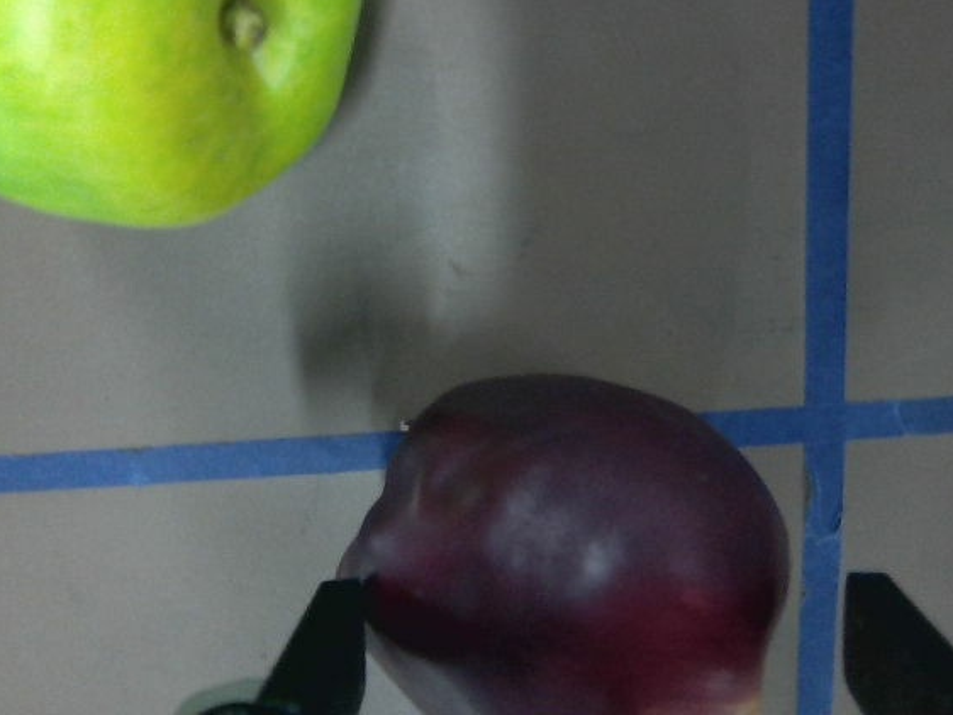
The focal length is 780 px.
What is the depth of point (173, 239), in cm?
17.4
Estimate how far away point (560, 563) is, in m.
0.134
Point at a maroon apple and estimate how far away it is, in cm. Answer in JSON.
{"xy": [570, 549], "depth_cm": 13.5}
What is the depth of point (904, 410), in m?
0.191
